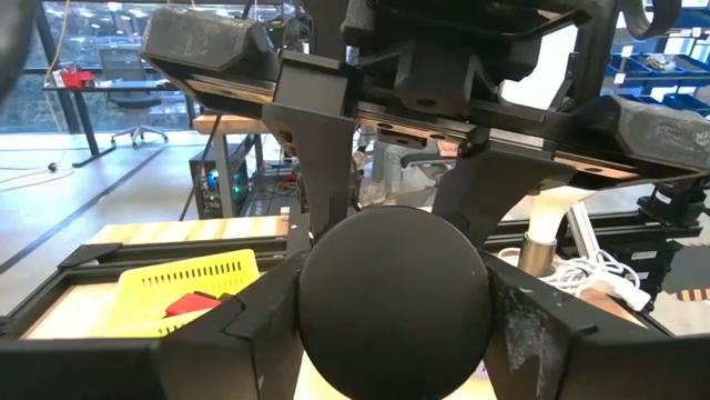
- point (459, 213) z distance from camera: 12 cm.
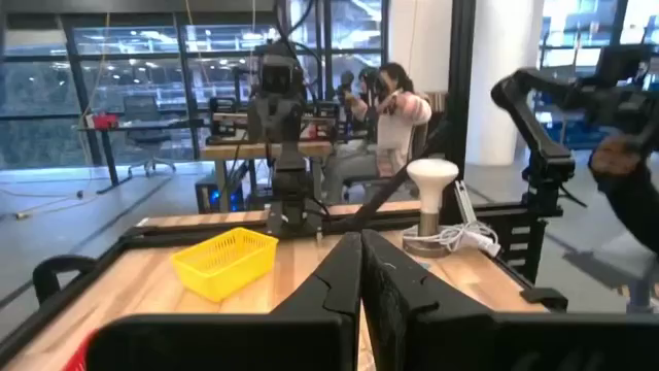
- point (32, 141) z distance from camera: 414 cm.
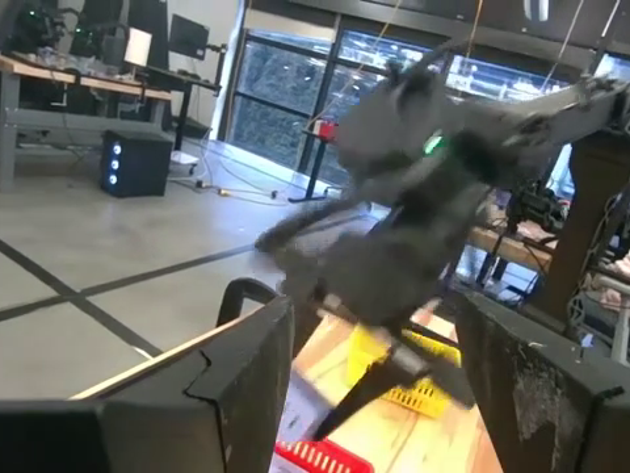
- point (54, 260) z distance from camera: 233 cm.
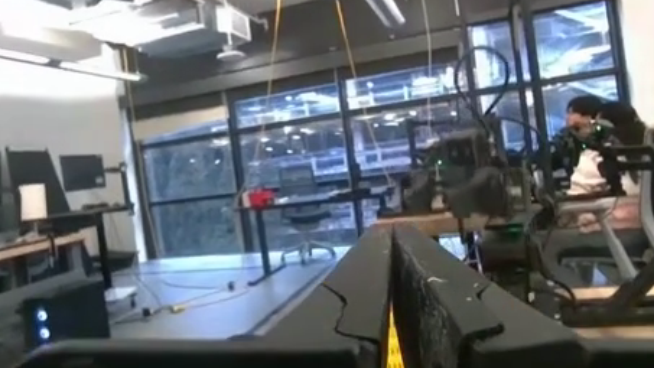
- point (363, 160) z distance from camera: 474 cm.
